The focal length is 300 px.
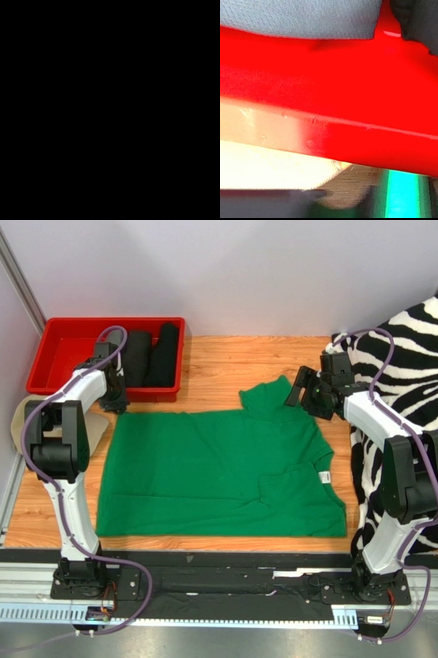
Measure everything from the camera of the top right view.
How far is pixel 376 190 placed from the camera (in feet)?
0.255

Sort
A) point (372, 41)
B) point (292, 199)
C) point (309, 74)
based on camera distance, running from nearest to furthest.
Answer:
point (292, 199)
point (309, 74)
point (372, 41)

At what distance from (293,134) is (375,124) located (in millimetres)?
22

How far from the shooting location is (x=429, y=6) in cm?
9.4

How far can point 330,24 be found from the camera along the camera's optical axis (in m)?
0.106

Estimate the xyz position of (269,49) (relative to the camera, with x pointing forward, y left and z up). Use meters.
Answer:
(0.110, 0.020, 0.021)

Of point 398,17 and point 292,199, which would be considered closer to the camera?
point 292,199

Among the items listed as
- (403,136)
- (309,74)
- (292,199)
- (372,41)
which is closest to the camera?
(292,199)

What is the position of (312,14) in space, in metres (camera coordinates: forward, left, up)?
(0.103, 0.005, 0.032)

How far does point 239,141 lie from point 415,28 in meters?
0.068

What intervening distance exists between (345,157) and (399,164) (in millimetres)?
15

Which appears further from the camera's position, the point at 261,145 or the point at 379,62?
the point at 379,62

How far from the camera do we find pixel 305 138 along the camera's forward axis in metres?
0.081

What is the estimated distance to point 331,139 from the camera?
0.080 metres

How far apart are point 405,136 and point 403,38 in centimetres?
6.7

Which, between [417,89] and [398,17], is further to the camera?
[398,17]

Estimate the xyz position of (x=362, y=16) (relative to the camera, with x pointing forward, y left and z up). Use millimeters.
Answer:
(108, -12, 34)

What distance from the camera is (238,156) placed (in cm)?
16.7

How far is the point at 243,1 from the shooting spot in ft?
0.335

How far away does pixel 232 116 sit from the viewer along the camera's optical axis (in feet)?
0.275

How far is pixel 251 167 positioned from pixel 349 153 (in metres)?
0.099

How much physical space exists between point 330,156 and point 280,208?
0.048m

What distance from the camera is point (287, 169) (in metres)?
0.164
